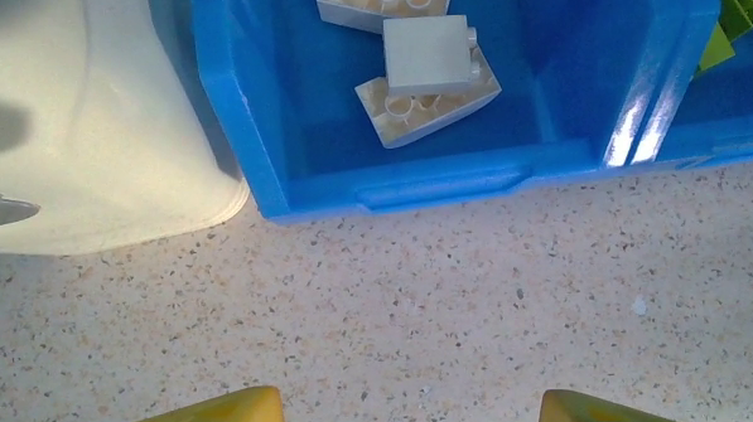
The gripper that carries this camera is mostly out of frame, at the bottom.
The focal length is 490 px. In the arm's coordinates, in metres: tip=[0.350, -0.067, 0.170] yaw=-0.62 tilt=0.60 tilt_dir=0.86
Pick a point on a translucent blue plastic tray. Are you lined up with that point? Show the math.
Translucent blue plastic tray: at (595, 23)
Going straight down, the gripper lands at: (394, 343)
Offset right in the image ≈ 0.075 m
Offset up in the image ≈ 0.126 m
Image right, in the arm's axes = (cos(yaw), sin(yaw)) = (cos(-0.62), sin(-0.62)) = (0.814, -0.581)
Image up, in the arm's axes = (-sin(yaw), cos(yaw)) = (0.581, 0.814)
Move = offset right · image right + offset up · image up = 0.075 · (0.814, -0.581) + 0.126 · (0.581, 0.814) = (0.134, 0.059) m
Goal = tip + move = (0.350, -0.067) + (0.134, 0.059) = (0.484, -0.008) m
Length of the move = √(0.134² + 0.059²) = 0.146 m
Lined up (within 0.02 m)? 0.146 ≥ 0.02, so no
